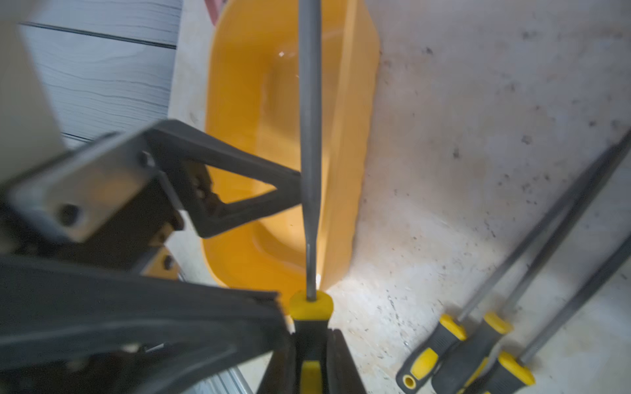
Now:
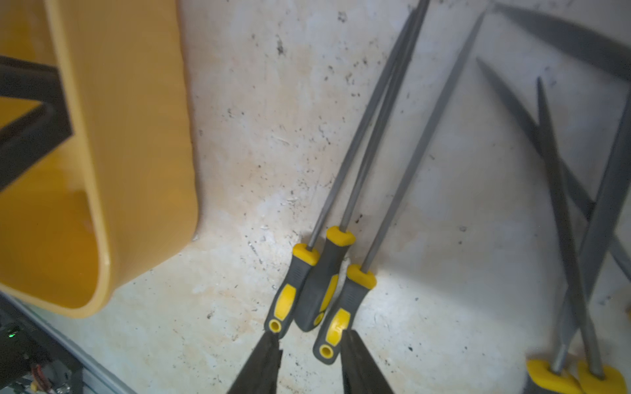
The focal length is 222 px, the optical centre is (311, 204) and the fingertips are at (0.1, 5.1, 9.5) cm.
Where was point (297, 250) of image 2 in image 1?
[444, 320]
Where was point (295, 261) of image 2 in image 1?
[441, 330]
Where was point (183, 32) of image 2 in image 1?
[369, 130]
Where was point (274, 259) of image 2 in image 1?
[411, 319]
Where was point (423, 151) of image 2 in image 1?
[615, 269]
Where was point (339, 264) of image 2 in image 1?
[491, 348]
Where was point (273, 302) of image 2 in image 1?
[410, 359]
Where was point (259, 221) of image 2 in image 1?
[404, 282]
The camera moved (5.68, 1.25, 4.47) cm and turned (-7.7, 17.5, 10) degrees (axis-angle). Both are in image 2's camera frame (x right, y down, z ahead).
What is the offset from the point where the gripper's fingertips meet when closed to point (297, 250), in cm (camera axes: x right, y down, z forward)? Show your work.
In image 1: (444, 320)
Lens distortion: small
With the camera's turn undone = (444, 320) rotated by (7.7, -17.5, -10) degrees = (372, 258)
Shift in x = 372 - 297 = 75 px
Pixels from centre = 372 - 311 = 61 px
Depth = (focal length * move right - pixels from centre * move ahead) / shift = (222 * 5.68 - 61 * 4.47) / 75 = (1260.96 - 272.67) / 75 = 988.29 / 75 = 13.2 cm
Right of the camera ~ -0.8 cm
Down from the camera ~ 2.5 cm
Offset = (right, down, depth) - fingertips = (-0.8, 2.5, 13.2) - (0.1, 5.1, 9.5) = (-0.9, -2.6, 3.7) cm
Would closing now pinch that exact spot? no
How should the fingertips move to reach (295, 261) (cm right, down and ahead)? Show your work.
In image 1: (441, 330)
Lens distortion: small
With the camera's turn undone = (441, 330) rotated by (7.7, -17.5, -10) degrees = (371, 266)
Shift in x = 371 - 295 = 76 px
Pixels from centre = 371 - 311 = 60 px
Depth = (focal length * move right - pixels from centre * move ahead) / shift = (222 * 5.68 - 60 * 4.47) / 76 = (1260.96 - 268.2) / 76 = 992.76 / 76 = 13.1 cm
Right of the camera ~ -1.0 cm
Down from the camera ~ 3.1 cm
Offset = (right, down, depth) - fingertips = (-1.0, 3.1, 13.1) - (0.1, 5.1, 9.5) = (-1.1, -2.0, 3.6) cm
Would closing now pinch that exact spot? no
